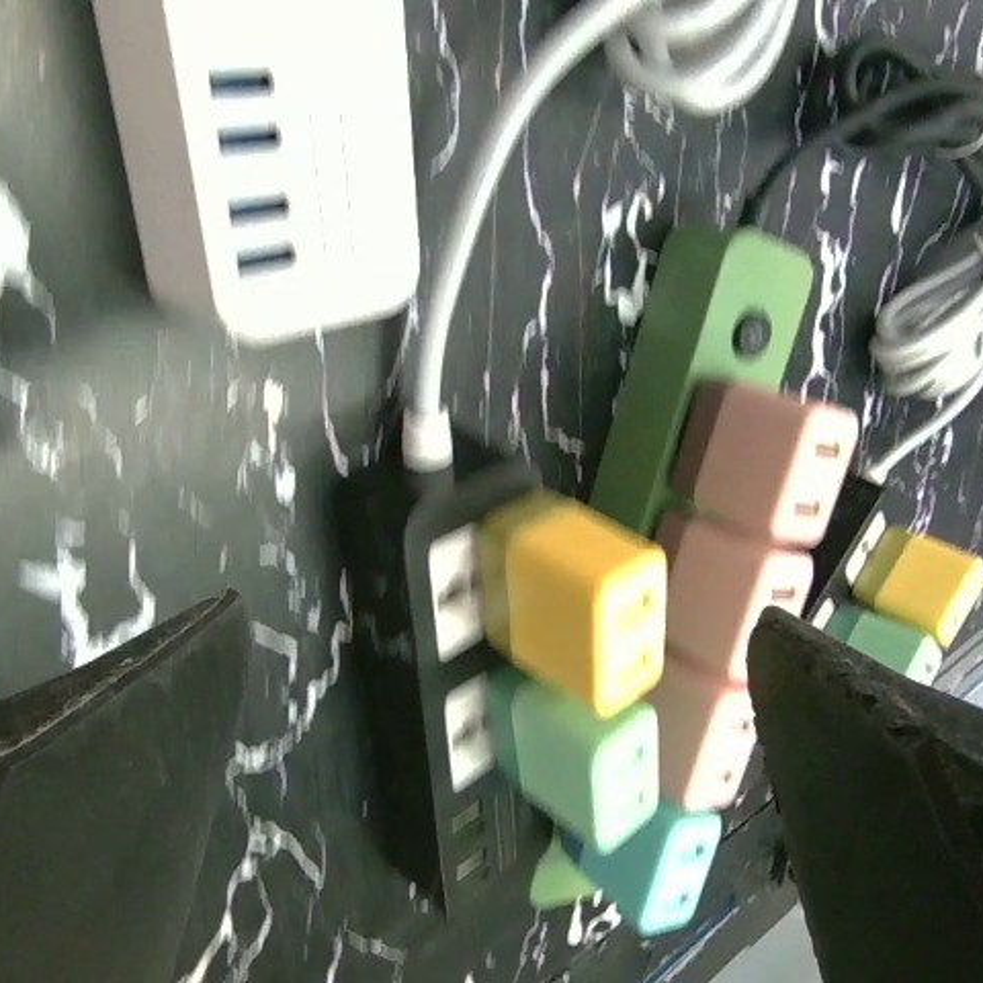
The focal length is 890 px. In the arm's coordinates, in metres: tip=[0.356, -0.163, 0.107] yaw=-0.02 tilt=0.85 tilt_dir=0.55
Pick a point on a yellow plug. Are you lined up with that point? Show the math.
Yellow plug: pixel (586, 596)
Going straight down, the gripper lands at: (221, 447)
Error right in the image ≈ 0.050 m
Error up in the image ≈ -0.030 m
Image right, in the arm's axes = (cos(yaw), sin(yaw)) = (cos(-0.02), sin(-0.02)) = (1.000, -0.020)
Image up, in the arm's axes = (-sin(yaw), cos(yaw)) = (0.020, 1.000)
Move = error right · image right + error up · image up = 0.050 · (1.000, -0.020) + (-0.030) · (0.020, 1.000) = (0.049, -0.031) m
Goal = tip + move = (0.356, -0.163) + (0.049, -0.031) = (0.405, -0.194) m
Length of the move = √(0.049² + (-0.031)²) = 0.058 m
Lined up (within 0.02 m)? 0.058 ≥ 0.02, so no
